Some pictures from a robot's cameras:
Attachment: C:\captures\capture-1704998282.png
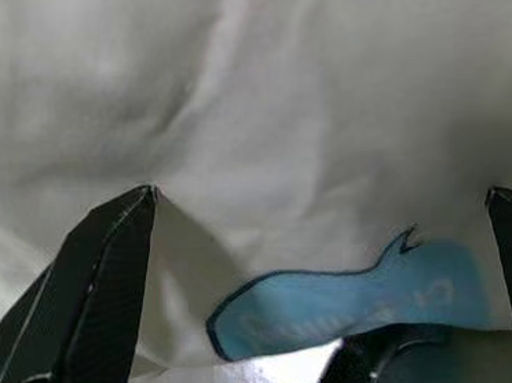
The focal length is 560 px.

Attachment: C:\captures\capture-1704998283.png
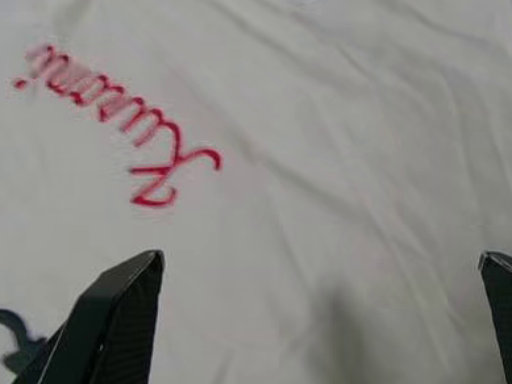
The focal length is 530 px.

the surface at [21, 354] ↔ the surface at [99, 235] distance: 0.062 m
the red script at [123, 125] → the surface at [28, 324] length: 0.107 m
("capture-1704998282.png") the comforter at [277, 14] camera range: 0.084 m
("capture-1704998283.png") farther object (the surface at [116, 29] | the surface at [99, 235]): the surface at [116, 29]
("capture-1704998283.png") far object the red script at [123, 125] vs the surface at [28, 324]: the red script at [123, 125]
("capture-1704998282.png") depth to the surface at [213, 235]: 0.117 m
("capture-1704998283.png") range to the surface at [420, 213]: 0.236 m
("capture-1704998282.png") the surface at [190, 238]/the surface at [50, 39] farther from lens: the surface at [190, 238]
